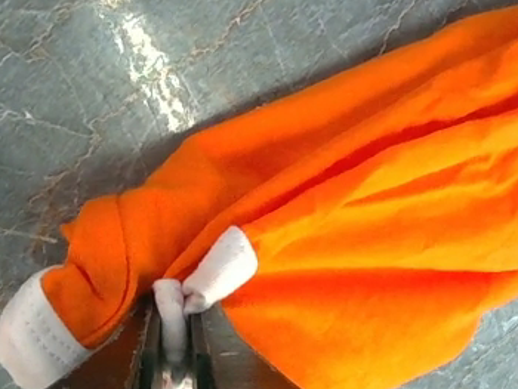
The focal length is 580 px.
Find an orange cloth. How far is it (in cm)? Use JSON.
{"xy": [403, 194], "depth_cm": 14.9}
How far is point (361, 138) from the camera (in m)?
0.14
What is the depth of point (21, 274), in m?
0.14
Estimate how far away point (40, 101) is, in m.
0.13
